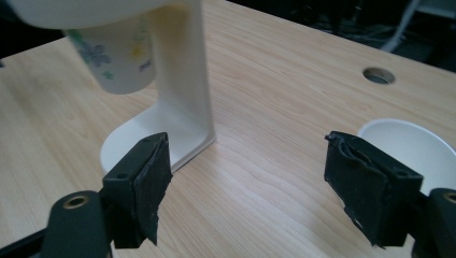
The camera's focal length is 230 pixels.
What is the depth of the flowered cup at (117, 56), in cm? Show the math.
True size ≈ 5.1 cm
Endpoints: (86, 63), (152, 50)
Size in the image = √((152 − 86)² + (63 − 50)²) = 67 px
Depth = focal length × true size / size in the image = 230 × 5.1 / 67 = 17.5 cm
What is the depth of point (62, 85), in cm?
38.5
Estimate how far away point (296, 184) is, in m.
0.252
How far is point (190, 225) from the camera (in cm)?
22.5
